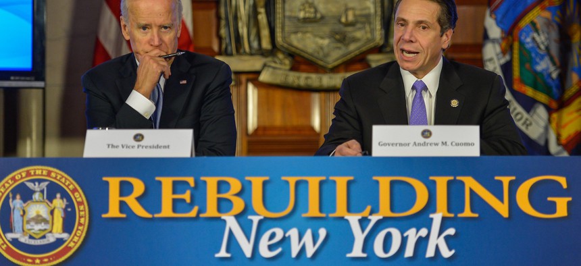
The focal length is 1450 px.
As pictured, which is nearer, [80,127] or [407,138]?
[407,138]

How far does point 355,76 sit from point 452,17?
36 centimetres

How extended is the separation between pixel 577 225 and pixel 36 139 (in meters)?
6.49

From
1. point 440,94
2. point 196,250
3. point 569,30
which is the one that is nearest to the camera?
point 196,250

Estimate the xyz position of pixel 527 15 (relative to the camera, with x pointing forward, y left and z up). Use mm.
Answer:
(8453, -1383, 685)

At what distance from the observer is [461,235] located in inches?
107

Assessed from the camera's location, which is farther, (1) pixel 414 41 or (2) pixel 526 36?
(2) pixel 526 36

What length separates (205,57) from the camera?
487 cm

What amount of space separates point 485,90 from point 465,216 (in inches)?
66.0

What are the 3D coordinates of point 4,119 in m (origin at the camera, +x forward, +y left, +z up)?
(8.84, 1.75, 0.08)

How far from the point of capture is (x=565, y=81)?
8500mm

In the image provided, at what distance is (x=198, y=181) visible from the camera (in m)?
2.80

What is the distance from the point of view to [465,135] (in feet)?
9.71

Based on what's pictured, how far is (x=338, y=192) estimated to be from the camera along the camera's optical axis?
277cm

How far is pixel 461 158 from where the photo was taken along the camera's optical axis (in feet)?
9.18

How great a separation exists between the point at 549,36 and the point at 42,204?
6.04m

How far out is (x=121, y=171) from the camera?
2816mm

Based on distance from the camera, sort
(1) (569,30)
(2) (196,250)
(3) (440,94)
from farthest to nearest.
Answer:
(1) (569,30) > (3) (440,94) > (2) (196,250)

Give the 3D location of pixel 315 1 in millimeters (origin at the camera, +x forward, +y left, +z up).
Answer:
(8773, -150, 801)

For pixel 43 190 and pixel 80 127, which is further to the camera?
pixel 80 127

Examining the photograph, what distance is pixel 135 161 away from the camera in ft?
9.29

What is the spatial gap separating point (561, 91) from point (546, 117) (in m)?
0.18

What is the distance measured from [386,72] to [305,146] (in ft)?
14.6
